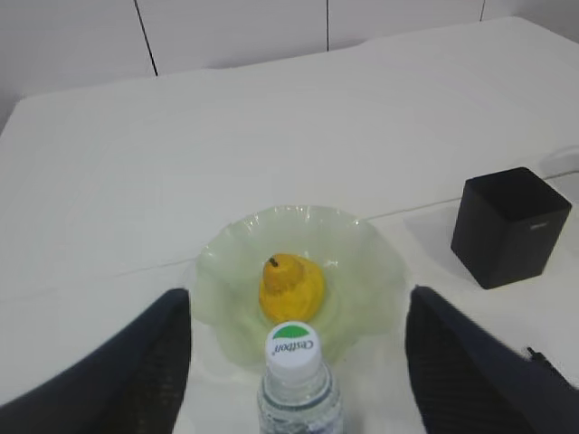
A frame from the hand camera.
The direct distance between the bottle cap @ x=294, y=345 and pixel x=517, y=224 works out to 28.3 cm.
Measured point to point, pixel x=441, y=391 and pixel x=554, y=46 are 106.4 cm apart.
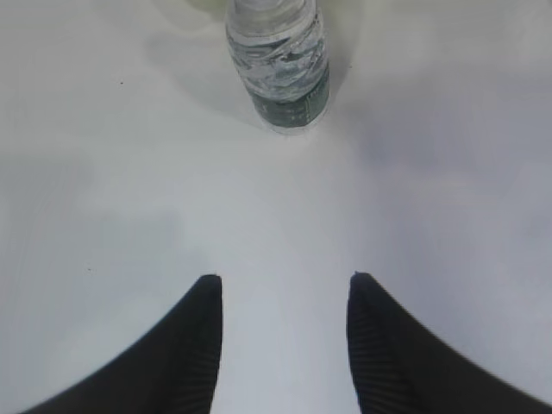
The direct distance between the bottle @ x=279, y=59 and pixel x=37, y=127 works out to 26.4 cm.
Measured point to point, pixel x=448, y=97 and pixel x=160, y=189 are 24.3 cm apart.
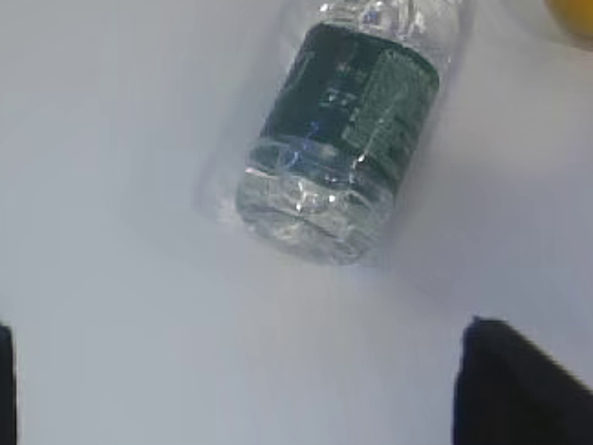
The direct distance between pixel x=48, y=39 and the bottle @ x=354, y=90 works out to 16.4 cm.
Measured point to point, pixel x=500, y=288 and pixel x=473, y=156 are 5.8 cm apart.
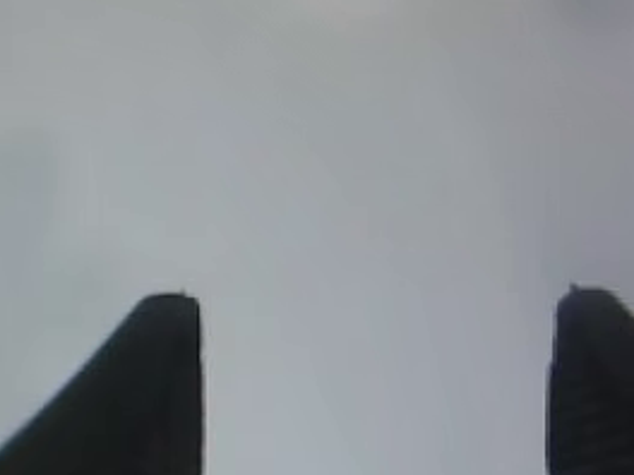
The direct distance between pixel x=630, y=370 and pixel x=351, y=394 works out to 23.6 cm.
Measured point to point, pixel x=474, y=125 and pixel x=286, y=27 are 6.3 cm apart.
